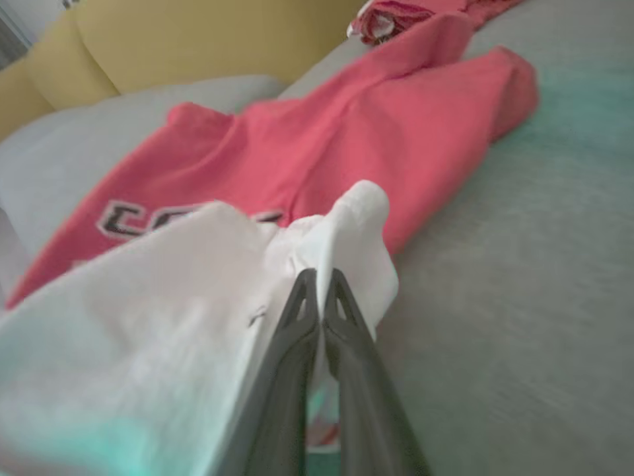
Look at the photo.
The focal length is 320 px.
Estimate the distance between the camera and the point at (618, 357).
Around 105 mm.

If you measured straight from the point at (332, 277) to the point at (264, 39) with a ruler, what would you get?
Around 730 mm.

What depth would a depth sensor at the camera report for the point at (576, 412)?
Around 98 mm.

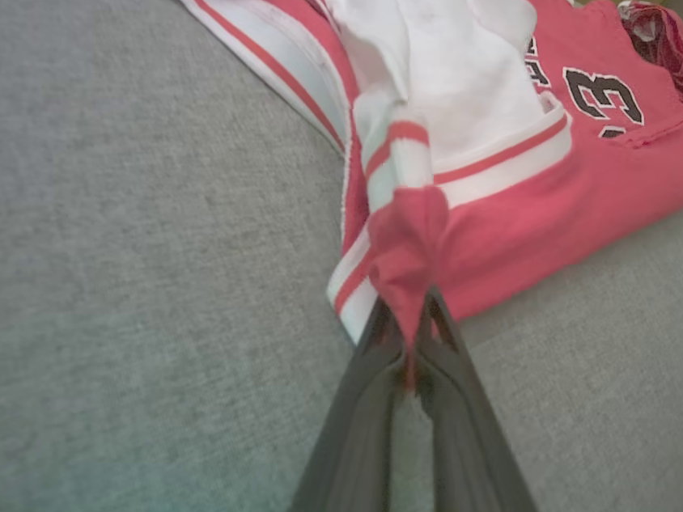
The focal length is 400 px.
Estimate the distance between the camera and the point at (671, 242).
Around 192 mm.

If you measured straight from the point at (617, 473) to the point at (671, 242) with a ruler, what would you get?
Around 145 mm.

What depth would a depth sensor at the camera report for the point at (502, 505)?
Around 50 mm.

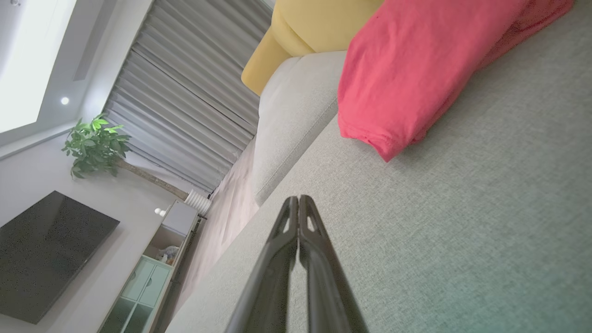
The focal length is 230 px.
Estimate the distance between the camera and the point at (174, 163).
Around 3796 mm.

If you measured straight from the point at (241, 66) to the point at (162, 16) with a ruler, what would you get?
Around 1132 mm.

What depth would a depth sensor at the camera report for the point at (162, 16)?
Around 2868 mm.

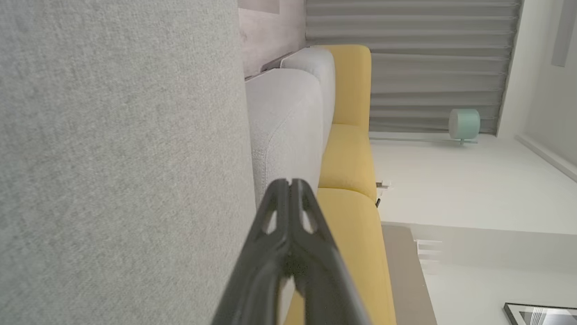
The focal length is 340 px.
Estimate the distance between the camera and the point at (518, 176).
Around 2593 mm.

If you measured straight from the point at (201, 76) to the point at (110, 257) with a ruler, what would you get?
Around 138 mm.

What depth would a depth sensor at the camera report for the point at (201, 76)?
Around 241 mm.

